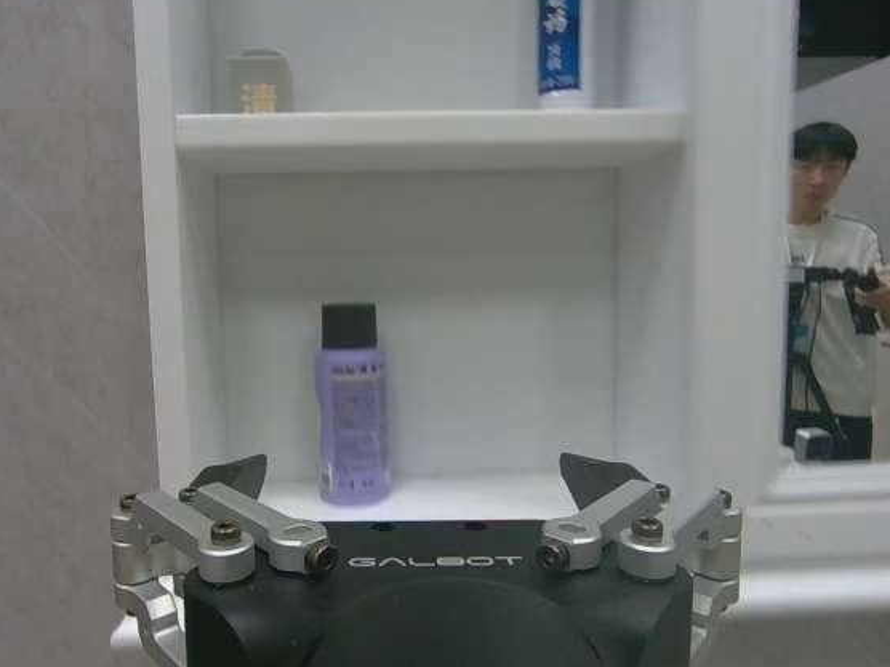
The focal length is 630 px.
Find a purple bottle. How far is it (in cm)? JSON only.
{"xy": [349, 365], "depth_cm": 35.2}
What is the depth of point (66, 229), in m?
0.354
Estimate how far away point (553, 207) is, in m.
0.400
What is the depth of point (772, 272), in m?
0.294
